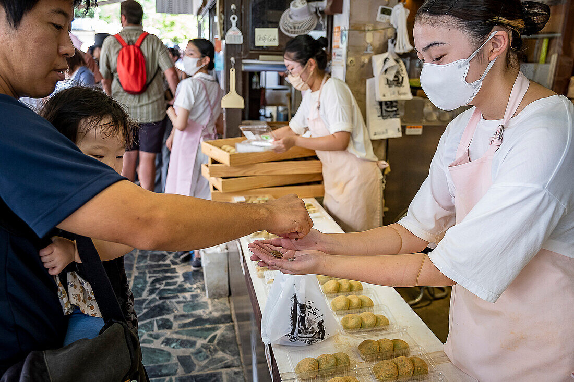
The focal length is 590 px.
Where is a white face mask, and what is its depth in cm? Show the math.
Location: (452, 82)
Endpoints: (426, 96), (497, 57)
Size in pixels = √((497 − 426)² + (96 − 57)²) = 81 px
True size ≈ 16.4 cm
Depth = focal length × true size / size in pixels = 590 × 16.4 / 81 = 119.5 cm
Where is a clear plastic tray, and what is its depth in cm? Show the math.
Location: (322, 350)
Endpoints: (287, 359), (361, 358)
Size in pixels = √((361 − 287)² + (359 − 358)²) = 74 px
True size ≈ 16.4 cm
Depth = focal length × true size / size in pixels = 590 × 16.4 / 74 = 130.8 cm
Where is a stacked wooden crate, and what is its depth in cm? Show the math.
Location: (260, 172)
Endpoints: (201, 167), (322, 176)
Size in pixels = √((322 − 201)² + (176 − 167)²) = 121 px
True size ≈ 48.0 cm
Depth = focal length × true size / size in pixels = 590 × 48.0 / 121 = 234.0 cm
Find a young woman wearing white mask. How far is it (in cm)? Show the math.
Location: (333, 136)
Endpoints: (297, 36), (367, 228)
Size in pixels = √((367 − 297)² + (228 − 36)²) = 204 px
True size ≈ 77.2 cm
Depth = focal length × true size / size in pixels = 590 × 77.2 / 204 = 223.3 cm
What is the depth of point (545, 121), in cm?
107.4
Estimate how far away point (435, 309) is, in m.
2.483
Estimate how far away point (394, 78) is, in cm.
242.4
